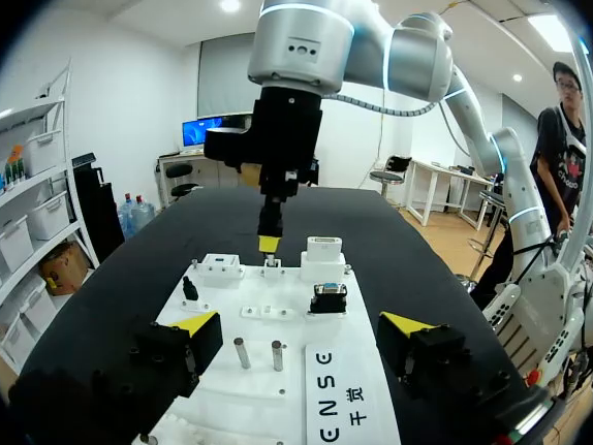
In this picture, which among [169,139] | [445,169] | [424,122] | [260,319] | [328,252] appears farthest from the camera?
[169,139]

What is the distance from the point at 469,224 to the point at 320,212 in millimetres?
3206

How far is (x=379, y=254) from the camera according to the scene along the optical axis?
14.44 inches

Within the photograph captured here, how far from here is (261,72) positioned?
0.155 m

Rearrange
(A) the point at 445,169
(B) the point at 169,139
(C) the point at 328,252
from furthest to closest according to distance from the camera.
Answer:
(B) the point at 169,139 → (A) the point at 445,169 → (C) the point at 328,252

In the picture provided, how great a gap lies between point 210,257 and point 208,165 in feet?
9.474

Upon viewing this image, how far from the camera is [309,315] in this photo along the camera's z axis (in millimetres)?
234

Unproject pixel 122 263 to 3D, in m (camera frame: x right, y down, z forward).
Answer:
(-0.332, 0.072, 0.312)

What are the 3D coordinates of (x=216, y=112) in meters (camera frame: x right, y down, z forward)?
(-1.198, -1.680, 2.826)

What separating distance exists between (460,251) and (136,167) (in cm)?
361.9

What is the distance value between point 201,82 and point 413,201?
11.852ft

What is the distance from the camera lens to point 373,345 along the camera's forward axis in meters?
0.191

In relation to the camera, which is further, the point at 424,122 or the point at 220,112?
the point at 220,112

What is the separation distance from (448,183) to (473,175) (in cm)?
53.5

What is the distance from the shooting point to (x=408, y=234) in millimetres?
450

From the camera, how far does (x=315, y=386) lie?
0.492 feet

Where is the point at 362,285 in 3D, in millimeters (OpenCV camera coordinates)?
(93, 88, 288)

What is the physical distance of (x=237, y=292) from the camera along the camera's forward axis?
0.265 m

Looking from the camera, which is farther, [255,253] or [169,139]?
[169,139]

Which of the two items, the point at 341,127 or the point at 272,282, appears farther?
the point at 341,127

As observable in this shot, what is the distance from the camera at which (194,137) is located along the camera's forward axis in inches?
106.05

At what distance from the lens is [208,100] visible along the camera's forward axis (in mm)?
2756
